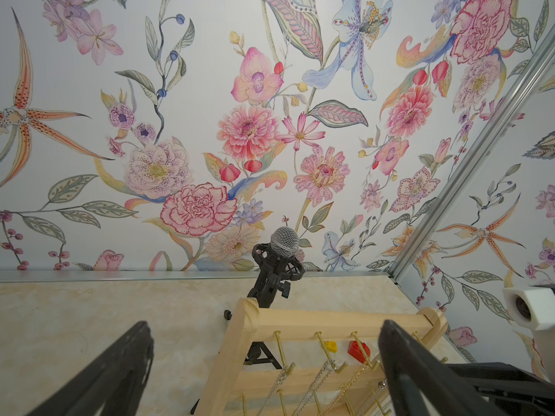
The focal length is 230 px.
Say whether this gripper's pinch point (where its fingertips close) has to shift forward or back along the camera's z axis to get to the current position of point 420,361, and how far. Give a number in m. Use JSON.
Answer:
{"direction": "back", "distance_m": 0.021}

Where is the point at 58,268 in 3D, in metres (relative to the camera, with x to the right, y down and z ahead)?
(-0.443, 0.115, 0.453)

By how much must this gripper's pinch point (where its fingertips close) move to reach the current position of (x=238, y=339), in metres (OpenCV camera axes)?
(-0.026, 0.046, 0.084)

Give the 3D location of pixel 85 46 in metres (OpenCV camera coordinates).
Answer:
(-0.277, -0.218, 0.316)

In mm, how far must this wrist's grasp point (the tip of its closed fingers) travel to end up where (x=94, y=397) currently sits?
57

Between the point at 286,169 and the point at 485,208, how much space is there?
0.627m

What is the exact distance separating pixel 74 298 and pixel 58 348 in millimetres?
88

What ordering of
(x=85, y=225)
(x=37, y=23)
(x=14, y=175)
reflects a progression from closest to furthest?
1. (x=37, y=23)
2. (x=14, y=175)
3. (x=85, y=225)

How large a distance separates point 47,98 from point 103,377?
44.1cm

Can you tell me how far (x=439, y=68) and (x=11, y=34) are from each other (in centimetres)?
78.2

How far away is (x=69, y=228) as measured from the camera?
0.421 meters

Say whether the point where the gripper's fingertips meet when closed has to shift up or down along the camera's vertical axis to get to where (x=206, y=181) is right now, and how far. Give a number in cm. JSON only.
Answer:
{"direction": "up", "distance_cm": 10.0}

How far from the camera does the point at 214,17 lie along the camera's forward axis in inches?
13.87

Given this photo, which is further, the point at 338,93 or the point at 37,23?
the point at 338,93

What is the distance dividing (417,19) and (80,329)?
2.697 ft

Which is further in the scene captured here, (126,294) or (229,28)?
(126,294)

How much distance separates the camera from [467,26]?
527 mm

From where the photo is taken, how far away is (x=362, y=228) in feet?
2.445

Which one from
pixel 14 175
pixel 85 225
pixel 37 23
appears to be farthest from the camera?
pixel 85 225

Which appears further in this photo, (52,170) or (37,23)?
(52,170)

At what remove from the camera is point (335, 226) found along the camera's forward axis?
0.696 m

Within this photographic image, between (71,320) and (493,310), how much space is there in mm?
992

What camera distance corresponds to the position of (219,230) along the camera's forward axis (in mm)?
544

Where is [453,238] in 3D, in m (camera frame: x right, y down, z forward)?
(0.565, 0.091, 0.782)

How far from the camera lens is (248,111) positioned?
0.438 metres

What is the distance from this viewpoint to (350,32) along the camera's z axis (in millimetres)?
439

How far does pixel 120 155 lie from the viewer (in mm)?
397
